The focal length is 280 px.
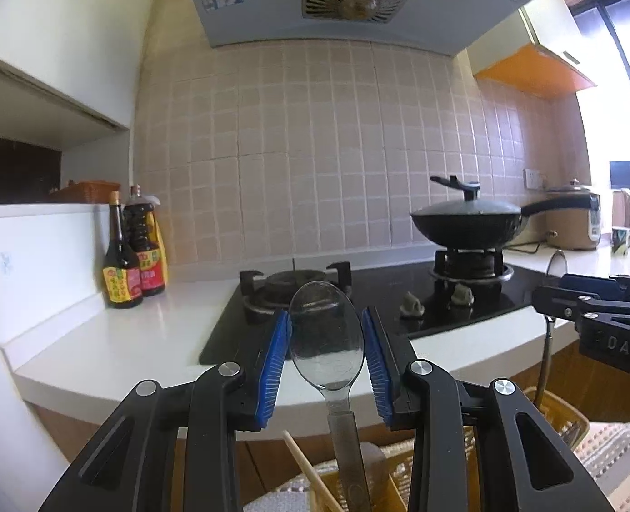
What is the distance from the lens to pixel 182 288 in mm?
711

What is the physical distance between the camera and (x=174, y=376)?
28.9cm

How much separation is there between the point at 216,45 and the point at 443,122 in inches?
32.11

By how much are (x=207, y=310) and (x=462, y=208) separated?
572mm

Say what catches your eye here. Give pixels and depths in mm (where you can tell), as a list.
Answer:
- spoon (327, 337): 114 mm
- wooden chopstick (313, 478): 115 mm
- woven utensil basket (559, 424)

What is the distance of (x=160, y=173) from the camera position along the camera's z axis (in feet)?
2.421

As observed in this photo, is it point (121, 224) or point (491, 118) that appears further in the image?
point (491, 118)

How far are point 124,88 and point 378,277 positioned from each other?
3.051 feet

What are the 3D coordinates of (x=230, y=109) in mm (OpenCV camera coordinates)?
(-261, -439, 734)

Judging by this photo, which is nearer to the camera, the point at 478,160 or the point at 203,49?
the point at 203,49

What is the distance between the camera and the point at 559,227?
29.08 inches

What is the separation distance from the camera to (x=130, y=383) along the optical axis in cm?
26.2

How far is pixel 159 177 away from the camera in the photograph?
0.739 meters

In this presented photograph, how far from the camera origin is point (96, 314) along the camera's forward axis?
487mm

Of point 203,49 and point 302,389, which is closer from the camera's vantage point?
point 302,389

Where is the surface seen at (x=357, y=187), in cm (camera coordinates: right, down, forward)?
(12.9, -20.7, 81.8)

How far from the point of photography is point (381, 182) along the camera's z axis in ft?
2.703

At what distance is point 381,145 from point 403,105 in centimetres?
17.4
